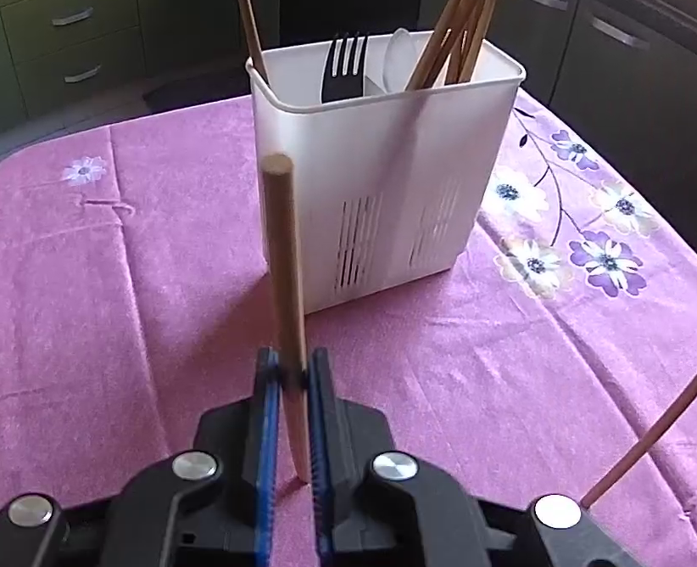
Input: More than 14 centimeters between the camera and the black fork near x=344, y=69?
Output: Yes
Input: which one is more distant the pink flowered tablecloth near x=126, y=294 or the white utensil holder near x=385, y=171
Output: pink flowered tablecloth
Input: Distance of the spot at x=612, y=279 from the lens? I need it in centimeters. Digits only.
Output: 38.4
